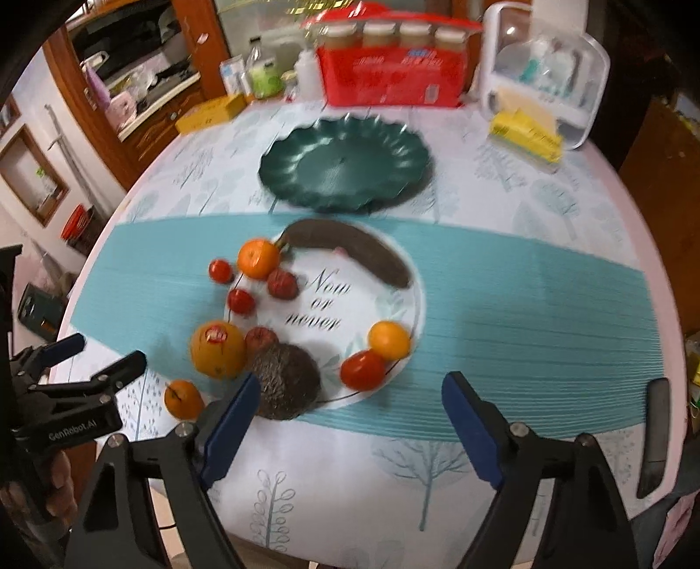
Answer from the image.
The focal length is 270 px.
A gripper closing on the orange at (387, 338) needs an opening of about 3.7 cm.
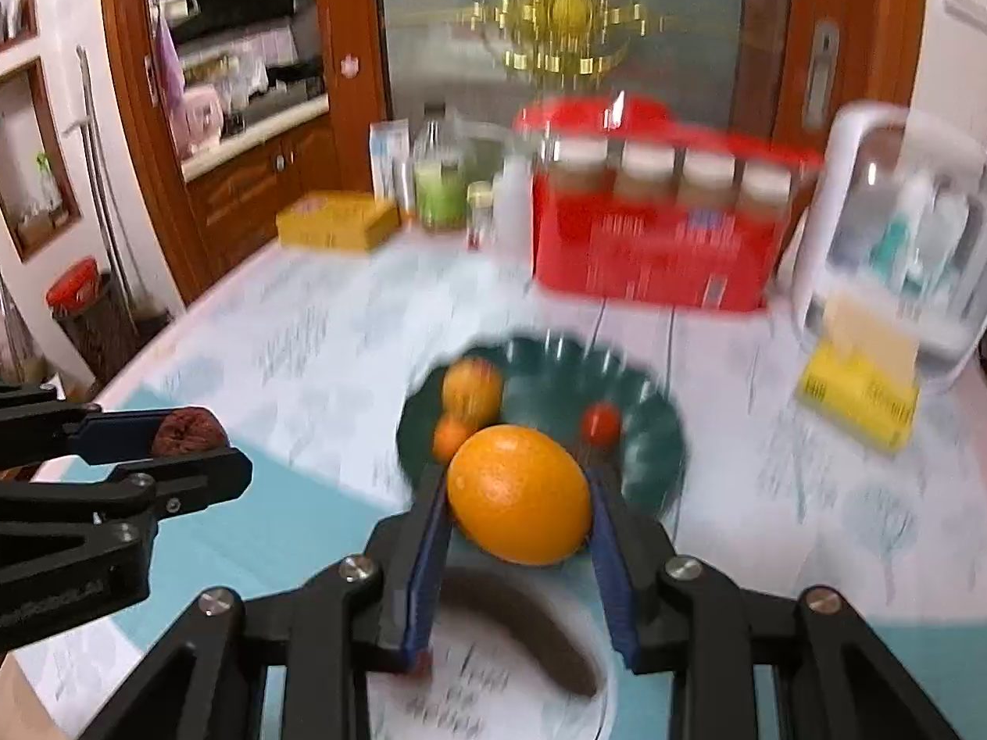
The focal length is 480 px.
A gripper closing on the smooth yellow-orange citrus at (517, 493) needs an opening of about 3.8 cm.
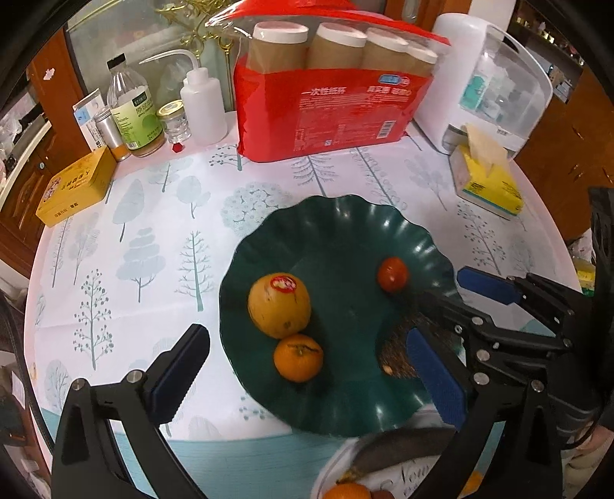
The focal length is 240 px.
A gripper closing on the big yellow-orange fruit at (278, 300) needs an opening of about 4.9 cm.
